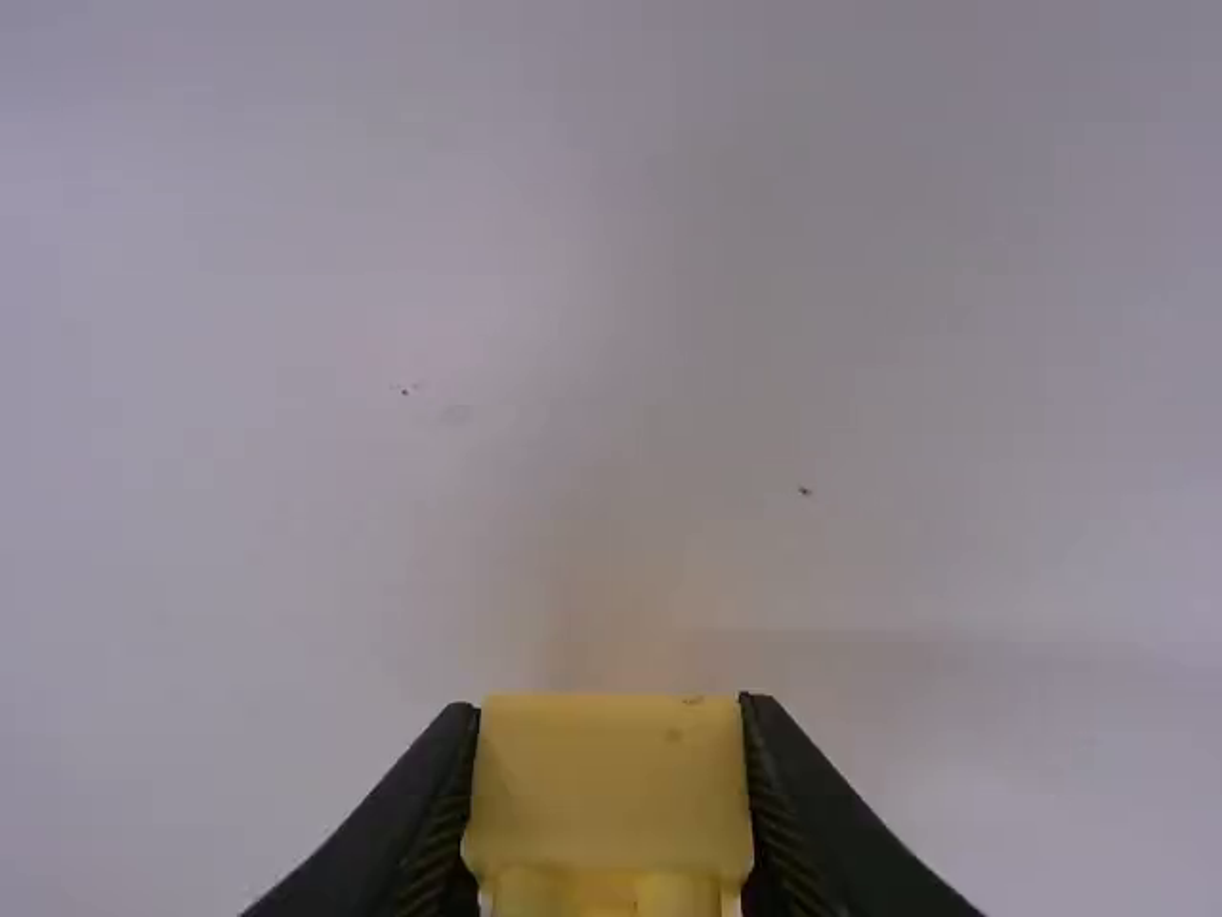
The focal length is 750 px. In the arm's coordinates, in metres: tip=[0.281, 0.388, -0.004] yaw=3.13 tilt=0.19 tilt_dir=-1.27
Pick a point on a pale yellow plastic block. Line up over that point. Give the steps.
Pale yellow plastic block: pixel (608, 786)
Where the gripper would land: (618, 742)
Offset right in the image ≈ -0.001 m
Offset up in the image ≈ 0.002 m
Image right, in the arm's axes = (cos(yaw), sin(yaw)) = (cos(3.13), sin(3.13)) = (-1.000, 0.012)
Image up, in the arm's axes = (-sin(yaw), cos(yaw)) = (-0.012, -1.000)
Move = offset right × image right + offset up × image up = -0.001 × (-1.000, 0.012) + 0.002 × (-0.012, -1.000) = (0.001, -0.002) m
New position = tip + move = (0.281, 0.388) + (0.001, -0.002) = (0.282, 0.386) m
Distance to move = √(0.001² + (-0.002)²) = 0.002 m
Already lined up (within 0.02 m)? 0.002 < 0.02, so yes
